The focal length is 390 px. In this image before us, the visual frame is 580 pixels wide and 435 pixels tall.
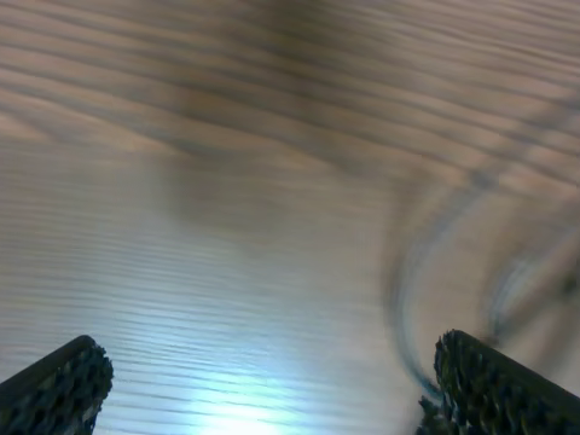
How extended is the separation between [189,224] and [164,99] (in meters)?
0.070

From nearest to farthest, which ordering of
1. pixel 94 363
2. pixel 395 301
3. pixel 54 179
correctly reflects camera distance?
pixel 94 363
pixel 54 179
pixel 395 301

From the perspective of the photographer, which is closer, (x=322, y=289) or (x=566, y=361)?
(x=322, y=289)

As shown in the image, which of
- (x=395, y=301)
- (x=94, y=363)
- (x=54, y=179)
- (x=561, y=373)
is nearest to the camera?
(x=94, y=363)

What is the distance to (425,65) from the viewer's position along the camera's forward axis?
0.240 meters

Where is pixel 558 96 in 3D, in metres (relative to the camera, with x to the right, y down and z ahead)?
(0.170, -0.077, 0.256)

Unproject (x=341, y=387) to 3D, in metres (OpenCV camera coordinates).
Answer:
(0.030, 0.101, 0.235)

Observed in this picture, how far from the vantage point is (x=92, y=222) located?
0.683ft

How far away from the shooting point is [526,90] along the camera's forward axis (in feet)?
0.827

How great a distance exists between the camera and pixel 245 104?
222 millimetres

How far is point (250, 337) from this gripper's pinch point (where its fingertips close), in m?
0.136

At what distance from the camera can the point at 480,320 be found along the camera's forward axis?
0.250 metres

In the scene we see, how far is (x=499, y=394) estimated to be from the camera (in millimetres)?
73

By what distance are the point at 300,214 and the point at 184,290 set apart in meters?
0.079

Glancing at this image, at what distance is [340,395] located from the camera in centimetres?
23.5

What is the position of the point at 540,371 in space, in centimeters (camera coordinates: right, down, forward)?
(16.0, 9.9, 25.8)

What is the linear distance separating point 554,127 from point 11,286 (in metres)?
0.335

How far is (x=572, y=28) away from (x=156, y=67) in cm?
25.9

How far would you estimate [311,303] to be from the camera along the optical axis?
231 millimetres

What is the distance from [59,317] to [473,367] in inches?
8.14

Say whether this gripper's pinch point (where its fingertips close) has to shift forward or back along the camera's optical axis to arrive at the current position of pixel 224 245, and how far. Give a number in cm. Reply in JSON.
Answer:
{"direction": "forward", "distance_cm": 12.6}

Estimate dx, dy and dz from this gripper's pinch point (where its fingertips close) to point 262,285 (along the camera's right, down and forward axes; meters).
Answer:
(-0.010, 0.006, 0.131)

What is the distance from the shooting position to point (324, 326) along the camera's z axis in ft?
0.763

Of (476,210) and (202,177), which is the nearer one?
(202,177)

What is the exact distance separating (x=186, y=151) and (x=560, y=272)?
245mm

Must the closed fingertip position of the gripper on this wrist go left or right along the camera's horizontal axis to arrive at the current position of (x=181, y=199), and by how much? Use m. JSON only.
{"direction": "left", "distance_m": 0.055}
